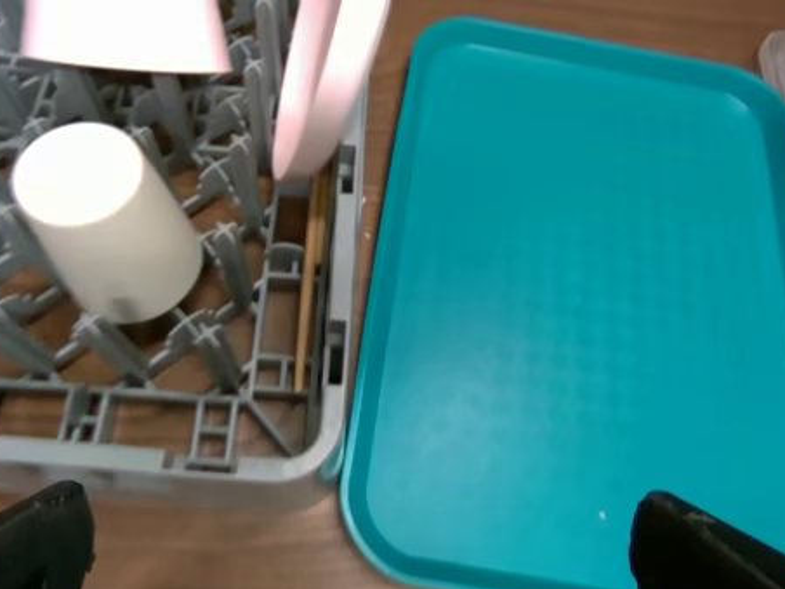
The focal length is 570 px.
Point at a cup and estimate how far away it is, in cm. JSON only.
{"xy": [106, 219], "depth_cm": 24.3}
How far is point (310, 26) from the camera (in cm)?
34.9
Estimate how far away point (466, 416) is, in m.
0.342
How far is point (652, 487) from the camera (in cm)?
33.5
